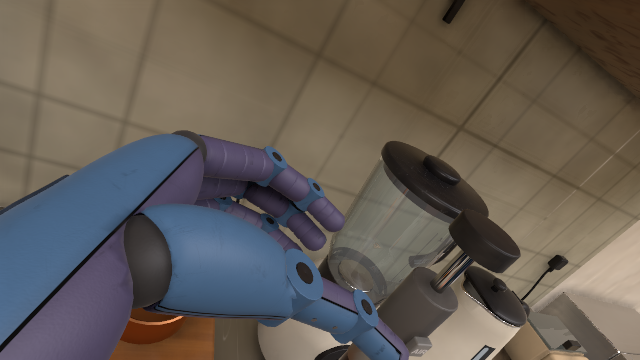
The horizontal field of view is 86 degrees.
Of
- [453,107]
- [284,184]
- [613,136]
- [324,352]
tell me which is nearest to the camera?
[284,184]

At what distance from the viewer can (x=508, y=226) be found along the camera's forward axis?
82.1cm

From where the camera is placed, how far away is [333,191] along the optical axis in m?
0.64

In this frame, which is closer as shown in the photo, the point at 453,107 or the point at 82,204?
the point at 82,204

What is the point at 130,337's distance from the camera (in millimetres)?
364

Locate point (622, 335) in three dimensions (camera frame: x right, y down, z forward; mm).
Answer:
(911, 468, 1036)

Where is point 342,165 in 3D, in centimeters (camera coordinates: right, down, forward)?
(4.0, -2.5, 60.5)

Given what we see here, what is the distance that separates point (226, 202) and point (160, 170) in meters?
0.10

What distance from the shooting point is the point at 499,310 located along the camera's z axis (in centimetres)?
53.9

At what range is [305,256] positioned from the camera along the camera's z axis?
130 millimetres

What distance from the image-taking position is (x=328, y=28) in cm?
46.3

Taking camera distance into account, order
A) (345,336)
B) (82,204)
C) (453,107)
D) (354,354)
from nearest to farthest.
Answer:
(82,204)
(345,336)
(354,354)
(453,107)

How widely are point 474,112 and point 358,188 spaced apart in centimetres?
24.3

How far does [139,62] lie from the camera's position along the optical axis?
0.44 m

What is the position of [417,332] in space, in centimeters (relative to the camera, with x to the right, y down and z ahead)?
(6.3, 9.9, 22.4)

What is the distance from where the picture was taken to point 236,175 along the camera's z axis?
0.15 meters

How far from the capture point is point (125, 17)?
0.41m

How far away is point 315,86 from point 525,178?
0.52 meters

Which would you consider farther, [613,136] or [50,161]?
[613,136]

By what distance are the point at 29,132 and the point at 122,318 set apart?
528 millimetres

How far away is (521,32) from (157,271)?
2.036 ft

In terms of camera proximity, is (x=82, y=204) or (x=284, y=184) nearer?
(x=82, y=204)

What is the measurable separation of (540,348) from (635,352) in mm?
473
